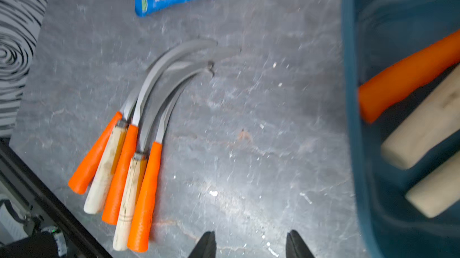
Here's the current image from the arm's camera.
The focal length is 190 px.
<question>Estimate the sideways and vertical offset of the blade @ (x=195, y=45) from the gripper's line of sight. Report lengths in inches.</question>
<answer>3.0 inches to the left, then 3.0 inches up</answer>
<question>Is it a move to the right to line the TCP up with the outermost wooden-handled sickle @ (x=137, y=164)?</question>
<answer>no</answer>
<question>How far forward of the tool tip is the outermost wooden-handled sickle @ (x=137, y=164), along the tool axis? Report lengths in inches.</question>
<answer>6.2 inches</answer>
<question>remaining gripper advance to the blade @ (x=195, y=45)? Report lengths in inches.</question>
<answer>8.4 inches</answer>
<question>If the gripper were to line up with the outermost wooden handle @ (x=96, y=196), would it shift left or right?</question>
<answer>left</answer>
<question>From the tips of the fingers, how far forward along the approach axis is the outermost wooden handle @ (x=96, y=196)? Report lengths in inches.</question>
<answer>5.7 inches</answer>
